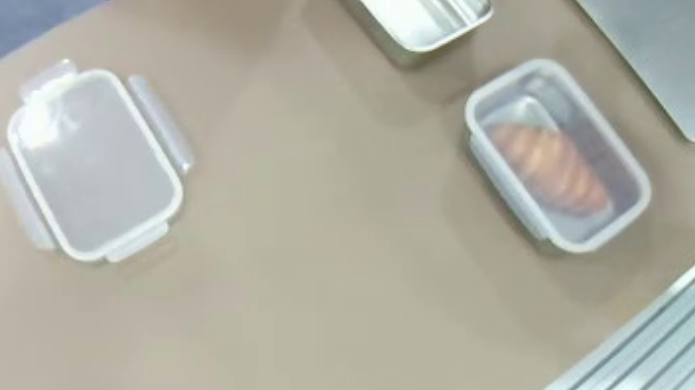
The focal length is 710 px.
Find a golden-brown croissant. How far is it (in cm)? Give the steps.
Location: (540, 154)
Endpoints: (517, 125), (588, 214)
Apparent span = √((588 - 517)² + (214 - 125)²) = 114 px
Real span ≈ 12.0 cm
Depth = focal length · real span / apparent span = 710 · 12.0 / 114 = 74.7 cm
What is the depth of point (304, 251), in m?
0.675
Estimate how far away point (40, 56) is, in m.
0.687
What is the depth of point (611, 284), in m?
0.715
